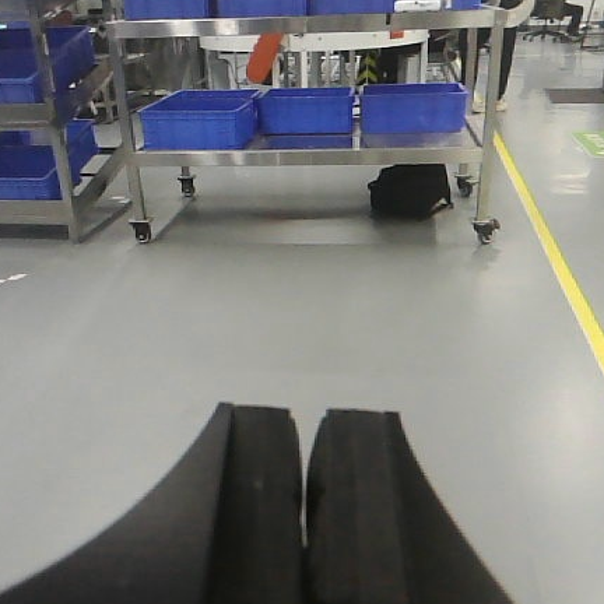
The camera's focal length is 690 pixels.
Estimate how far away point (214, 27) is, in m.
2.449
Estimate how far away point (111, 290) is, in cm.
239.2
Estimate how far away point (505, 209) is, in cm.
308.8
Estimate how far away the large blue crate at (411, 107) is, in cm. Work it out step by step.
Real size ≈ 41.8 cm
Edge pixels: (361, 107), (464, 107)
Apparent size = 464 − 361 = 103 px
Distance = focal length × real size ÷ apparent size = 690 × 41.8 ÷ 103 = 280.0 cm
